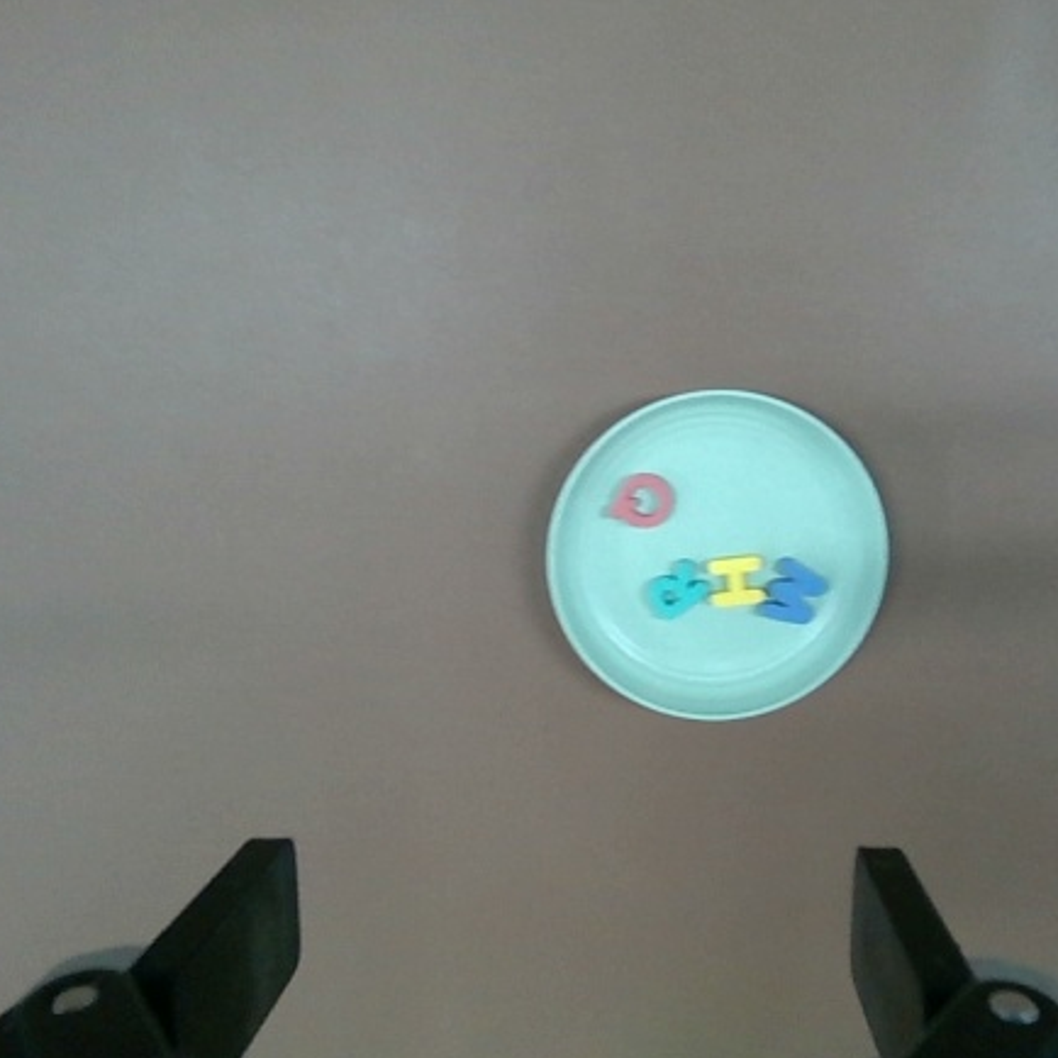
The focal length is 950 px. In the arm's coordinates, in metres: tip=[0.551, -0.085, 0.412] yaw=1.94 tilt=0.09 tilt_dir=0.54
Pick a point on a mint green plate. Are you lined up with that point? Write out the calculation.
Mint green plate: at (766, 483)
Going straight down, the gripper lands at: (608, 519)
Offset right in the picture ≈ 0.096 m
Offset up in the picture ≈ 0.020 m
Picture right, in the arm's axes = (cos(yaw), sin(yaw)) = (cos(1.94), sin(1.94)) = (-0.361, 0.933)
Picture up, in the arm's axes = (-sin(yaw), cos(yaw)) = (-0.933, -0.361)
Move = offset right · picture right + offset up · picture up = 0.096 · (-0.361, 0.933) + 0.020 · (-0.933, -0.361) = (-0.053, 0.082) m
Target = tip + move = (0.551, -0.085) + (-0.053, 0.082) = (0.498, -0.003) m
Length of the move = √((-0.053)² + 0.082²) = 0.098 m
Lined up (within 0.02 m)? 0.098 ≥ 0.02, so no
